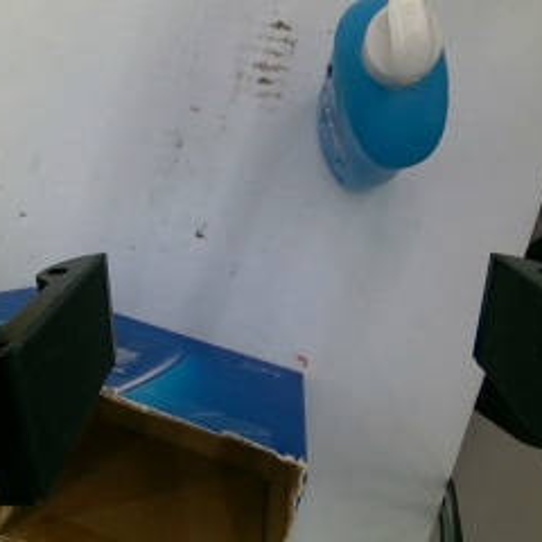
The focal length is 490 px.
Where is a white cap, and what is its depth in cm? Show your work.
Pixel: (403, 32)
Endpoints: (364, 44), (441, 44)
Size in pixels = 441 - 364 = 77 px
Actual size ~ 3.2 cm
Depth = focal length * actual size / size in pixels = 490 * 3.2 / 77 = 20.4 cm
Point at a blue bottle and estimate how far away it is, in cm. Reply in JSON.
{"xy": [385, 95], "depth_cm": 22.7}
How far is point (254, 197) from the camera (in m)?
0.40
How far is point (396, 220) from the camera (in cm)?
39.5
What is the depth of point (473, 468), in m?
1.09
